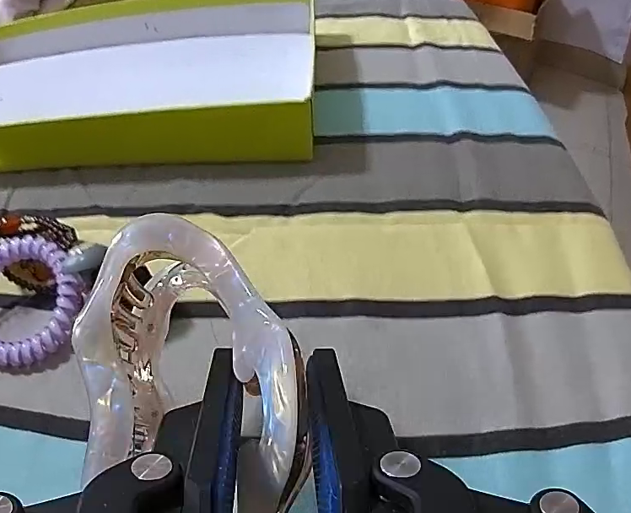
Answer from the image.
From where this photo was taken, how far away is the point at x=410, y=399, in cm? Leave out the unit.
16.2
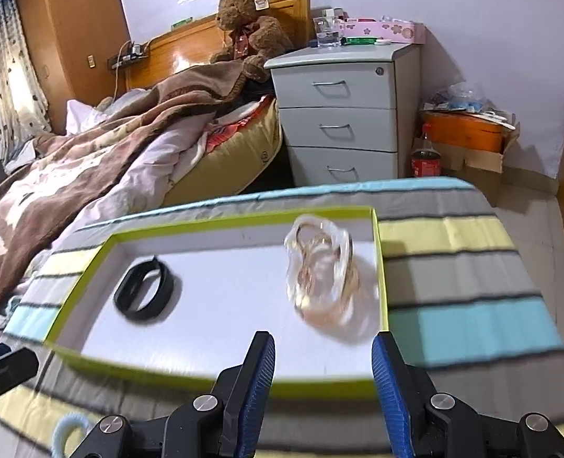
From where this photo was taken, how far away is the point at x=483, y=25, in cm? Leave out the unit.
84.9
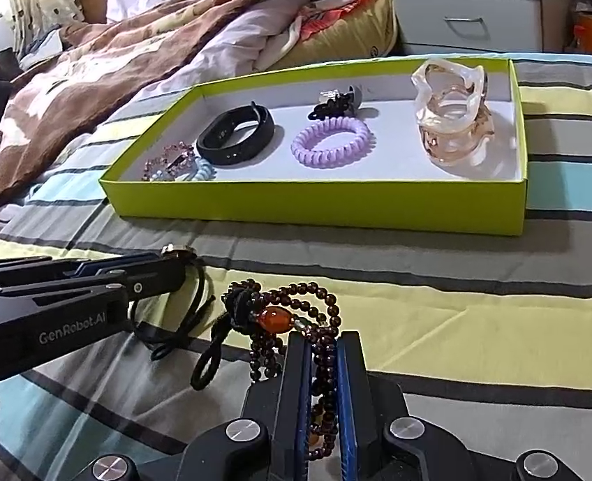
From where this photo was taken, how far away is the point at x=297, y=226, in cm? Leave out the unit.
24.4
